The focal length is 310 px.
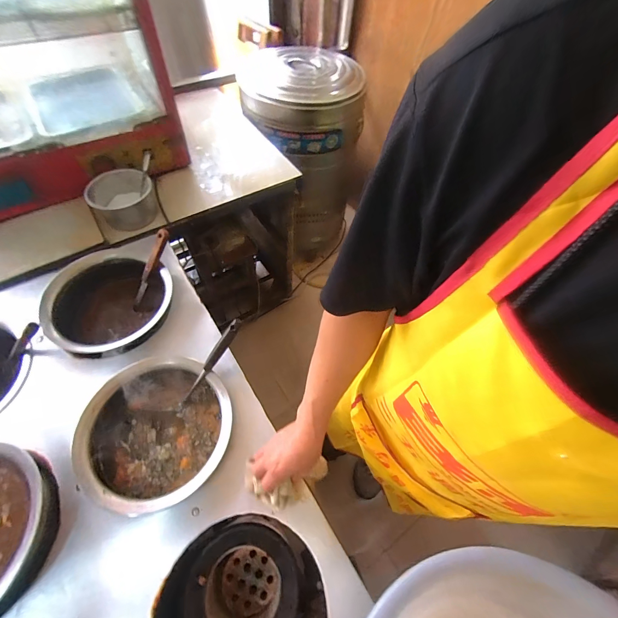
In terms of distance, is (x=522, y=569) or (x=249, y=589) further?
(x=249, y=589)

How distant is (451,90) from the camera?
0.556ft

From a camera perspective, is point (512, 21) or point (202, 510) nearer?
point (512, 21)

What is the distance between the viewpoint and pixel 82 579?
47.9 cm

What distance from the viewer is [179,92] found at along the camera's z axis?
3.906 ft

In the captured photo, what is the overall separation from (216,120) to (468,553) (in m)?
1.548

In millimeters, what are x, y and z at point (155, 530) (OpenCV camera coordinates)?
(-254, 366, 517)

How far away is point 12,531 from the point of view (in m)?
0.464

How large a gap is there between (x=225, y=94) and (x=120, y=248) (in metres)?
0.871

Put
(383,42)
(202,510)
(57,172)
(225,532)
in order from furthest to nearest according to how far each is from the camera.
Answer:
1. (383,42)
2. (57,172)
3. (225,532)
4. (202,510)

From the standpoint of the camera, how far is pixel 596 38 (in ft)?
0.442

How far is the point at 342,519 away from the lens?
1122 millimetres

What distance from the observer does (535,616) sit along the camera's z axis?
13.38 inches

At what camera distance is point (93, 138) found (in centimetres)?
79.2

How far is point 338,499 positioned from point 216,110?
1.606 metres

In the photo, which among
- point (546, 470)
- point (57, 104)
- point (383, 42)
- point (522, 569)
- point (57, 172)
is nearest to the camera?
point (546, 470)

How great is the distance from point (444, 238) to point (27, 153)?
0.991 meters

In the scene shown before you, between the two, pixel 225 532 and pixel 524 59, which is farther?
pixel 225 532

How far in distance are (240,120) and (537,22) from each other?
1.456 meters

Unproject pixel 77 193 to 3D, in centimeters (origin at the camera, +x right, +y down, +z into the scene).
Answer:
(-65.5, -32.7, 88.3)

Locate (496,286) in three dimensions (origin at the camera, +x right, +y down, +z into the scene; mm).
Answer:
(121, -15, 202)

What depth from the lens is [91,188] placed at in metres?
0.805

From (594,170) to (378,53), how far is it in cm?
153.0
